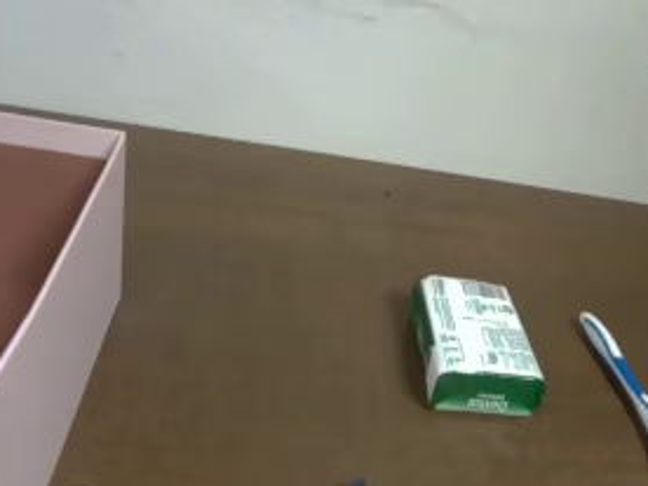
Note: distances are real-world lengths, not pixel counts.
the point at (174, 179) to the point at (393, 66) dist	7.4 in
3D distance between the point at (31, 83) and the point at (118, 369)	12.3 in
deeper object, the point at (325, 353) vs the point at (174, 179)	the point at (174, 179)
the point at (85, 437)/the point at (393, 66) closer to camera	the point at (85, 437)
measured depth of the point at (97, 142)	14.9 in
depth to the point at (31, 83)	23.8 in
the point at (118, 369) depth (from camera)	14.7 in
